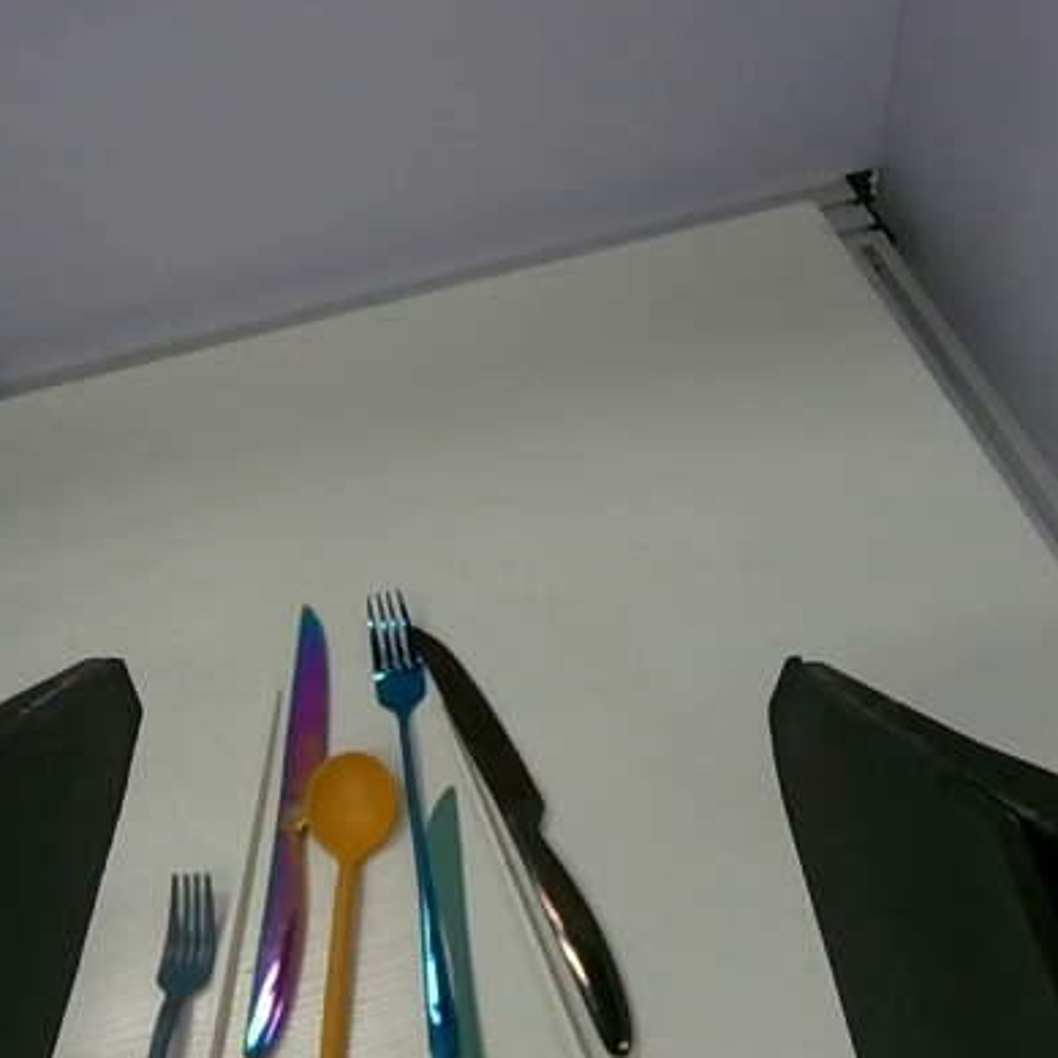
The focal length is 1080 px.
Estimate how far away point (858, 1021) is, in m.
0.116
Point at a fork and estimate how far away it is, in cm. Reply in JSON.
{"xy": [395, 659], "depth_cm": 51.1}
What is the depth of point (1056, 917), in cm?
7.8
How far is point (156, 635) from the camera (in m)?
0.554
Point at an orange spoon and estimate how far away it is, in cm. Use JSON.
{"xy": [354, 795], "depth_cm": 46.3}
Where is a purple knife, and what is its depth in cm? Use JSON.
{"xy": [305, 730], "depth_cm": 49.9}
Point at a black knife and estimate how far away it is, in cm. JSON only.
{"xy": [488, 743], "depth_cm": 47.6}
